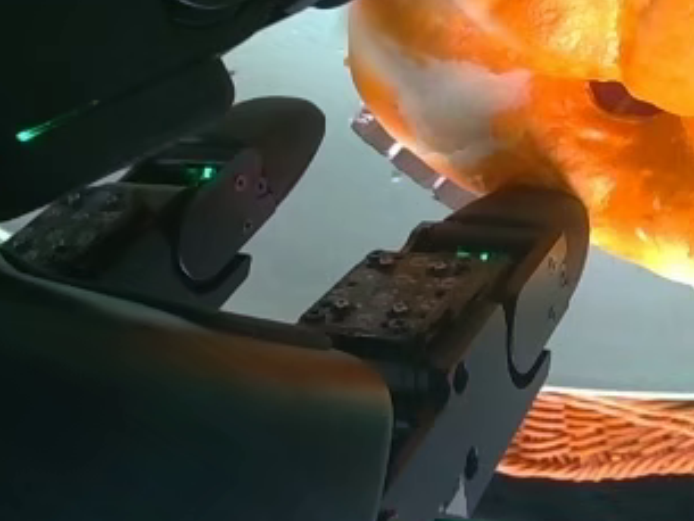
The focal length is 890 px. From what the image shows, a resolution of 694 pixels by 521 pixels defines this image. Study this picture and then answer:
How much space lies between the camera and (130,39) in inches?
2.94

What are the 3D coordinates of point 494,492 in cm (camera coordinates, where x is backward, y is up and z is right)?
(-91.9, -23.3, 15.1)

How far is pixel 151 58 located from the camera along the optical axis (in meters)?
0.08

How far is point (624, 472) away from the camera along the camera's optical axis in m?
0.42

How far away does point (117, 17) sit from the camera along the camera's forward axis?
74mm

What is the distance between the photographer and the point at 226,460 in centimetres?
6.7

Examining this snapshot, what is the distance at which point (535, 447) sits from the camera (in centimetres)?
45.6

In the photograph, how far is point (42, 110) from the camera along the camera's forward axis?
7.2cm

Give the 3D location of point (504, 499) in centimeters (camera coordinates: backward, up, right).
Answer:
(-91.8, -23.9, 16.0)

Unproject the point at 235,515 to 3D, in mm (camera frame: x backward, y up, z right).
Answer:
(-68, -19, -8)

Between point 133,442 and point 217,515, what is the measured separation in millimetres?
10

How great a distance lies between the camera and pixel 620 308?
195mm

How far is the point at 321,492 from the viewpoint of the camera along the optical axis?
2.98 inches
